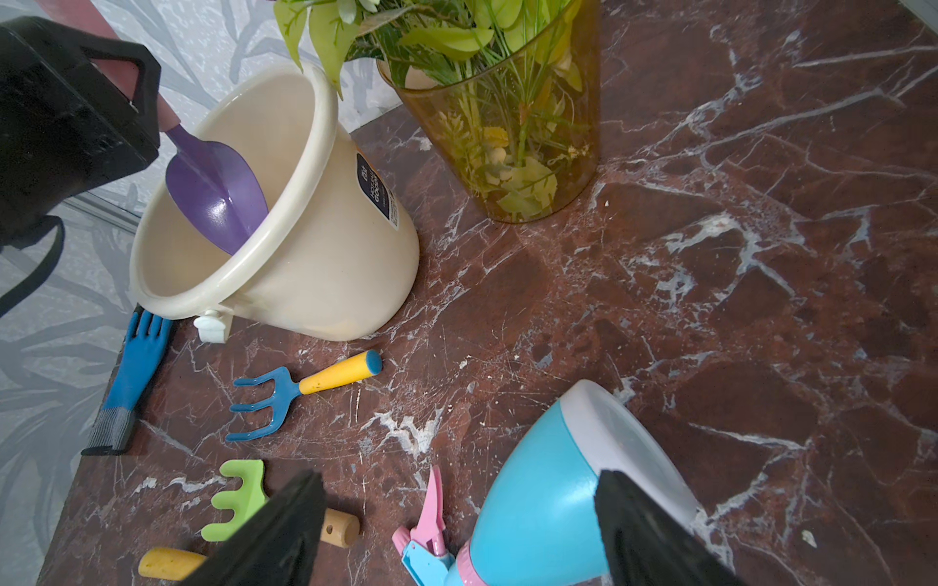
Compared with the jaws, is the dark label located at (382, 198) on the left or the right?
Going by the photo, left.
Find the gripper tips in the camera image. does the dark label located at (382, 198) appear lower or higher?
The dark label located at (382, 198) is higher in the camera image.
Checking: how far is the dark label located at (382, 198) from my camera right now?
Depth: 11.9 inches.
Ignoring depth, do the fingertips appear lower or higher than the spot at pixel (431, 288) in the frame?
In the frame, the fingertips appear lower than the spot at pixel (431, 288).
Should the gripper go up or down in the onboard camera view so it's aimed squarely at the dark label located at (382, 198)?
Up.
